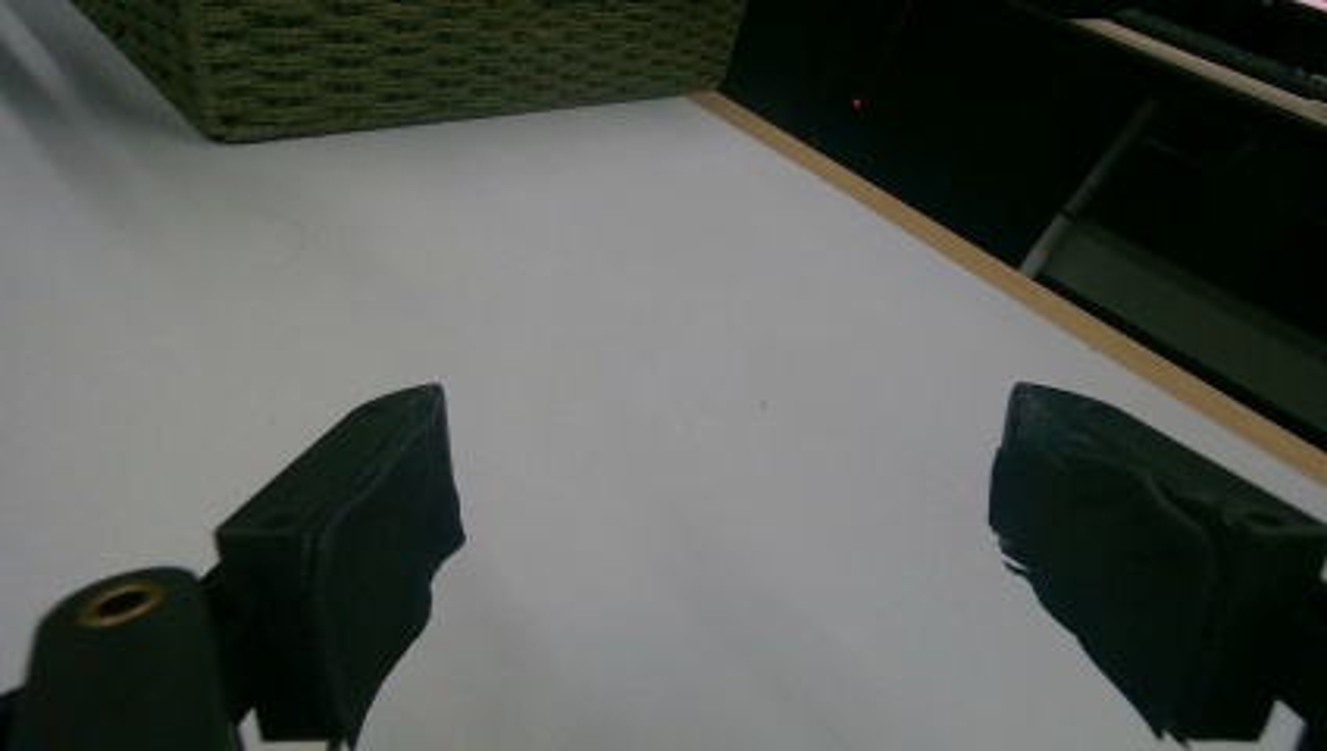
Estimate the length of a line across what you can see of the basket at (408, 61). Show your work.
Physical span ≈ 36.3 cm
Edges: (142, 71), (724, 71)
Span in the image = 724 - 142 = 582 px
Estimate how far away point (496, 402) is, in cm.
23.5
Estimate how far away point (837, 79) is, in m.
1.75
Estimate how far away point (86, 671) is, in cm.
5.2
